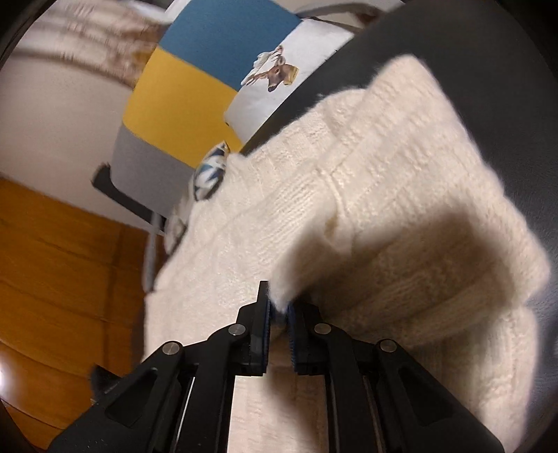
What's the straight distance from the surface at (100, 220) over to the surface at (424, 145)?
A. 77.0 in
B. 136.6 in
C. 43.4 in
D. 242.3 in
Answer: A.
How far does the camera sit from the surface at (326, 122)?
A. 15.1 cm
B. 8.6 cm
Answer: A.
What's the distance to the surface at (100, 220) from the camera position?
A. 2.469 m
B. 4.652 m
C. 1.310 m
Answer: C.
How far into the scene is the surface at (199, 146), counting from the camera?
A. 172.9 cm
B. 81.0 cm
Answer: B.
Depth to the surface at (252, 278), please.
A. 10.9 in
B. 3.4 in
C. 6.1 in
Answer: C.
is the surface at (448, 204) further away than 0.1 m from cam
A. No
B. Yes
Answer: A.
